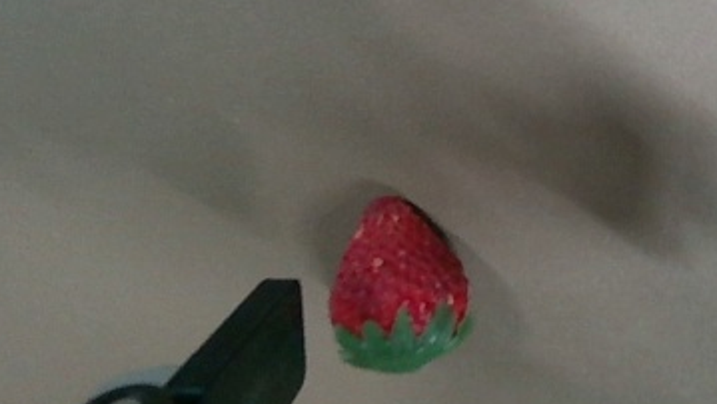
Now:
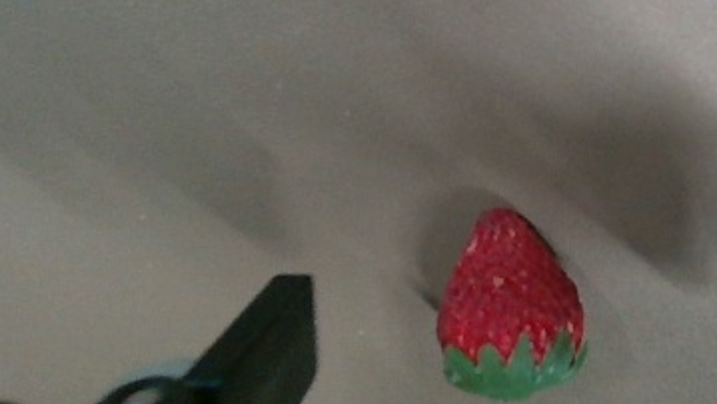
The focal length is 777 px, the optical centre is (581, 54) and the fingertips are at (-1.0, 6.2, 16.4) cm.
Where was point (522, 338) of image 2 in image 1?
[401, 312]
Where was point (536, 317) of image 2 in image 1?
[414, 292]
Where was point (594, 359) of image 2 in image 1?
[485, 328]
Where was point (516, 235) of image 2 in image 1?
[399, 219]
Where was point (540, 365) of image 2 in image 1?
[421, 336]
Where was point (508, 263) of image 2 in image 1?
[388, 245]
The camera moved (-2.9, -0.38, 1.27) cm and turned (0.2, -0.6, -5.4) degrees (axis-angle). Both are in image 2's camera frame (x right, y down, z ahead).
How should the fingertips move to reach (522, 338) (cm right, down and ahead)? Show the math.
Same point in image 1: (401, 312)
Lens distortion: small
Without the rotation = (401, 312) rotated by (-0.2, 0.6, 5.4) degrees = (386, 297)
Shift in x = 386 - 522 = -136 px
Pixels from centre = 386 - 581 = -195 px
Depth = (focal length * move right - pixels from centre * move ahead) / shift = (777 * (-2.9) - (-195) * 1.27) / (-136) = (-2253.3 - (-247.65)) / (-136) = -2005.65 / (-136) = 14.7 cm
Right of the camera = (x - centre x) * depth / focal length = (522 - 581) * 14.7 / 777 = -1.1 cm
Down from the camera = (y - centre y) * depth / focal length = (338 - 54) * 14.7 / 777 = 5.4 cm
From the fingertips = (right, down, depth) - fingertips = (-1.1, 5.4, 14.7) - (-1.0, 6.2, 16.4) = (-0.1, -0.8, -1.7) cm
Between the fingers? yes
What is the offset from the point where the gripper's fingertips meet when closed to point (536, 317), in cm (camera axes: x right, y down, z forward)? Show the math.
Same point in image 1: (414, 292)
Lens distortion: small
Without the rotation = (414, 292) rotated by (-0.2, 0.6, 5.4) degrees = (401, 278)
Shift in x = 401 - 536 = -135 px
Pixels from centre = 401 - 581 = -180 px
Depth = (focal length * move right - pixels from centre * move ahead) / shift = (777 * (-2.9) - (-180) * 1.27) / (-135) = (-2253.3 - (-228.6)) / (-135) = -2024.7 / (-135) = 15.0 cm
Right of the camera = (x - centre x) * depth / focal length = (536 - 581) * 15.0 / 777 = -0.9 cm
Down from the camera = (y - centre y) * depth / focal length = (317 - 54) * 15.0 / 777 = 5.1 cm
From the fingertips = (right, down, depth) - fingertips = (-0.9, 5.1, 15.0) - (-1.0, 6.2, 16.4) = (0.1, -1.1, -1.4) cm
Between the fingers? maybe
